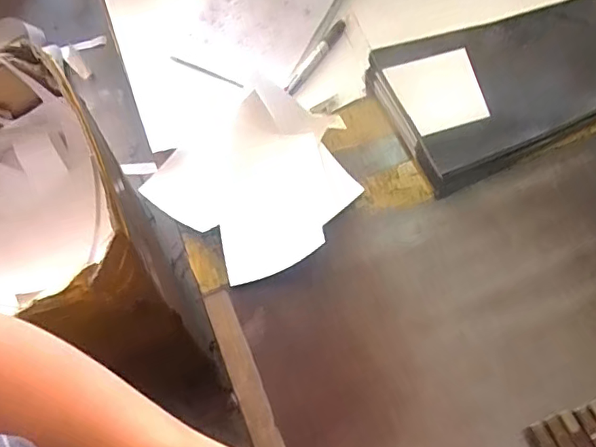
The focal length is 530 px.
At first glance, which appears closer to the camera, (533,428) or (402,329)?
(533,428)

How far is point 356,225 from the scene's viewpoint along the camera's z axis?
50.8 centimetres

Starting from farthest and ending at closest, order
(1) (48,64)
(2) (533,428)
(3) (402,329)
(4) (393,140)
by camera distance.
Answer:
(1) (48,64), (4) (393,140), (3) (402,329), (2) (533,428)

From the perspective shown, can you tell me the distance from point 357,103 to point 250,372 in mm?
309

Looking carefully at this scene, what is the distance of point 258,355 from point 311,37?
0.370m

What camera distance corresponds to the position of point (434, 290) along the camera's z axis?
18.97 inches

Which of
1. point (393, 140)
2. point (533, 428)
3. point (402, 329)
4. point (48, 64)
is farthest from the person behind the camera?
point (48, 64)

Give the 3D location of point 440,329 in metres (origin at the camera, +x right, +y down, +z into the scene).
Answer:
(0.126, 0.093, 0.470)

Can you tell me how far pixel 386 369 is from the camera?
0.457 metres

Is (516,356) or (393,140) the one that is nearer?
(516,356)

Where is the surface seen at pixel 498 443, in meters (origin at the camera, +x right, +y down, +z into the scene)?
(0.158, 0.173, 0.419)

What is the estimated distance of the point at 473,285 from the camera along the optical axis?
48.3 centimetres

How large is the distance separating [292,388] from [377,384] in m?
0.072

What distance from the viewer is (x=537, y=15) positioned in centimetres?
61.2

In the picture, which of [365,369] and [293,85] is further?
[293,85]

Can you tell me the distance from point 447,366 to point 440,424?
48 mm

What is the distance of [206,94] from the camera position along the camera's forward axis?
1.872ft

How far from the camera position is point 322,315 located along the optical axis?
1.553ft

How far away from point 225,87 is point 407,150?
0.672 ft

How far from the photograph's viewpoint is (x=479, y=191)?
20.46 inches

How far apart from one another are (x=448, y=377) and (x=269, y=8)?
1.509ft

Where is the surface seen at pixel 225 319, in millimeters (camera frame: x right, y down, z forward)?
(-64, 84, 468)

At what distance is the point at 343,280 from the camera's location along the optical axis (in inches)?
19.03
